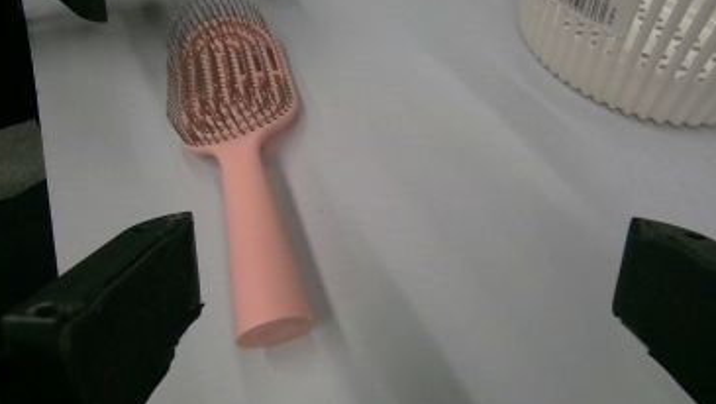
<question>the depth at the point at (x=248, y=16)?</question>
<answer>31.0 cm</answer>
<question>Of the point at (x=285, y=26) and the handle seen at (x=263, y=253), which is a longer way from the camera?</question>
<answer>the point at (x=285, y=26)</answer>
<question>For this image, determine the depth of the point at (x=507, y=183).</question>
<answer>20.4 cm</answer>
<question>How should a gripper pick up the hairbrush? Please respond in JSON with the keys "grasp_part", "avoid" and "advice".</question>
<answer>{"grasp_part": "handle", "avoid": "bristles", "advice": "Close the jaws gently across the sides of the handle and lift steadily."}</answer>
<question>Tell me the distance between the camera and the point at (x=401, y=283).</question>
<answer>18.5 cm</answer>
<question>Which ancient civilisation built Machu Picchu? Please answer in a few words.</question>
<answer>The Inca civilisation</answer>
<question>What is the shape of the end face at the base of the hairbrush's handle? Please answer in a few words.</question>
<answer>Rounded, roughly oval</answer>
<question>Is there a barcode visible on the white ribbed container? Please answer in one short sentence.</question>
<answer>Yes, part of a barcode label is visible on the container.</answer>
